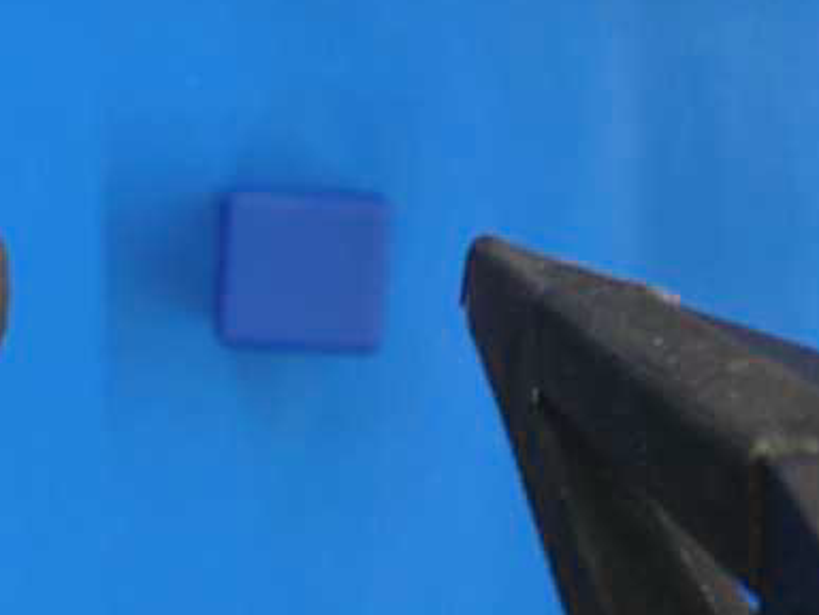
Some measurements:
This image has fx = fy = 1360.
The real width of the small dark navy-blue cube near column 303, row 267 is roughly 1.6 in.
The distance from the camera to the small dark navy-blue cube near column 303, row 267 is 12.6 in.
